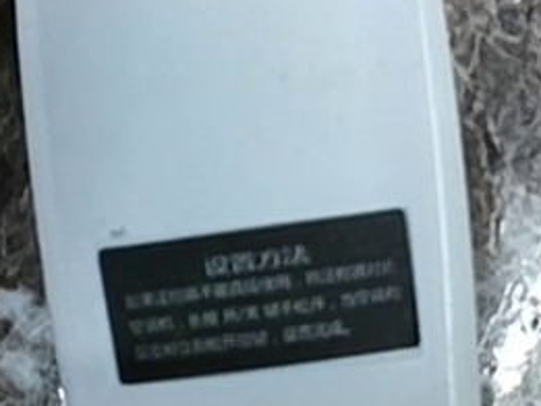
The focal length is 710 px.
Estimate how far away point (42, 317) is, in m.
0.104
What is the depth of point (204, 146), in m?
0.082
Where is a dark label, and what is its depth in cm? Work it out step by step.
Location: (299, 293)
Endpoints: (110, 319), (412, 278)
Span in the image = √((412 − 110)² + (319 − 278)²) = 305 px
True span ≈ 3.7 cm
Depth = focal length × true span ÷ span in the image = 710 × 3.7 ÷ 305 = 8.6 cm
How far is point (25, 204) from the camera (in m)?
0.102
